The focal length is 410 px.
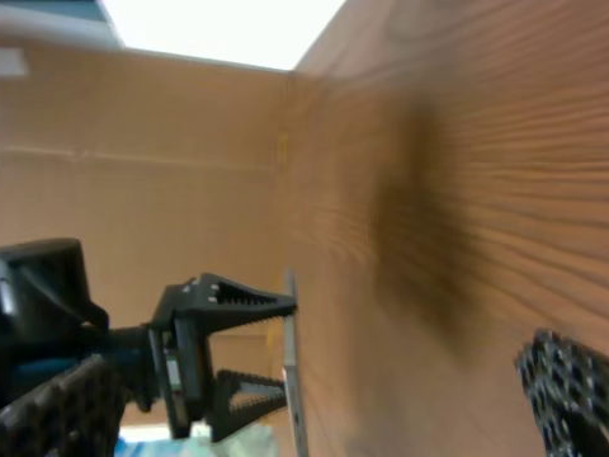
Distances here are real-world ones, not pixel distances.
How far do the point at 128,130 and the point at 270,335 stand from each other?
1.782 ft

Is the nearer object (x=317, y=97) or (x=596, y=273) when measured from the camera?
(x=596, y=273)

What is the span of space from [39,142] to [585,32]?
899mm

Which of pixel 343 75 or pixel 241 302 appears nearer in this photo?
pixel 241 302

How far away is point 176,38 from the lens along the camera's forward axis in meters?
0.757

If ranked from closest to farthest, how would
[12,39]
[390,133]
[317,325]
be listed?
[390,133] → [317,325] → [12,39]

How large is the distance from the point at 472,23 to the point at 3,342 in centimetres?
38.8

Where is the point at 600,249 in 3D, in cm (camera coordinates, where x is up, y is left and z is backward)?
(-1.0, -13.6, -18.7)

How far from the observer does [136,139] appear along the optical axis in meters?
0.843

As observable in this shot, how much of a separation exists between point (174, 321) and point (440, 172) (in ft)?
0.744

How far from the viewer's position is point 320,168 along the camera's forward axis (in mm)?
640

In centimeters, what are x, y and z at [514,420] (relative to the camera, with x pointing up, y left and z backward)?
(-11.0, -12.1, -23.5)

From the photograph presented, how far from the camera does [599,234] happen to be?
188mm

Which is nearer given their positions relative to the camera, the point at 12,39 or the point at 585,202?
the point at 585,202

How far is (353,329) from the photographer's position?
47.6cm

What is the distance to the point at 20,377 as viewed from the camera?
0.895 ft

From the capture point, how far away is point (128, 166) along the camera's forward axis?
84.6cm

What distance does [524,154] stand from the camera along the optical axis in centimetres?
23.6

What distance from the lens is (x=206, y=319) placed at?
280 millimetres

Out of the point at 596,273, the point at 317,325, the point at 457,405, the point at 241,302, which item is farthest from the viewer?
the point at 317,325

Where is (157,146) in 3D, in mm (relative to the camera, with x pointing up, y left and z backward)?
(170, 305, -853)

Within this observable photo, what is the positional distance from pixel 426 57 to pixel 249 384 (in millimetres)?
313

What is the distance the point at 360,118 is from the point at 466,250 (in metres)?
0.252
